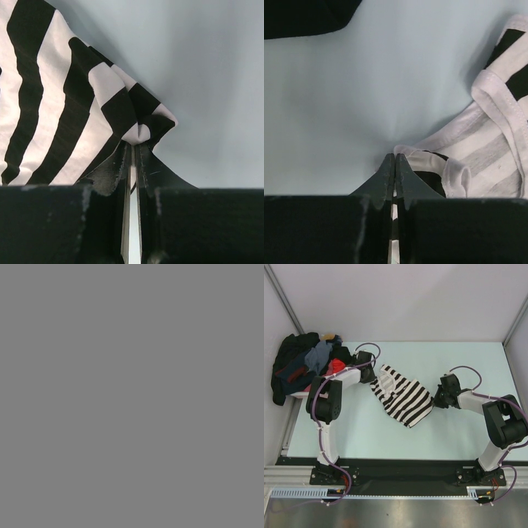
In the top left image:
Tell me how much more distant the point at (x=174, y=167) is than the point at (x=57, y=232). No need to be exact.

About 13 cm.

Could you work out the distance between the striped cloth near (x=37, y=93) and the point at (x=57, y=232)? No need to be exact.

About 19 cm.

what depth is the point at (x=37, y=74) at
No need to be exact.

About 18 cm.

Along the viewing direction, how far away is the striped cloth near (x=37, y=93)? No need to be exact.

About 20 cm.

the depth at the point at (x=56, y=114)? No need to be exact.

About 19 cm.

